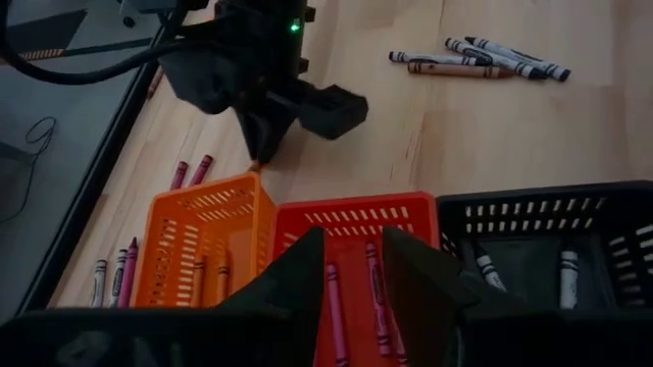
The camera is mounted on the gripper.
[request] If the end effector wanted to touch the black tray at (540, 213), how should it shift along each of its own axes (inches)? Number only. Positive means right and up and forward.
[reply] [4.7, -1.2, 3.5]
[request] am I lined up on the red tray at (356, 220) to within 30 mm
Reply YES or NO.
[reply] NO
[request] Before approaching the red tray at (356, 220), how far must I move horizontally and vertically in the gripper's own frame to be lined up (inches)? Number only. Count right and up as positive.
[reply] [0.4, -2.1]
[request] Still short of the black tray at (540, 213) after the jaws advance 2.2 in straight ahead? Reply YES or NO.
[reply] YES
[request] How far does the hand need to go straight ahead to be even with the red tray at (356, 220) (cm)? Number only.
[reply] 12.5
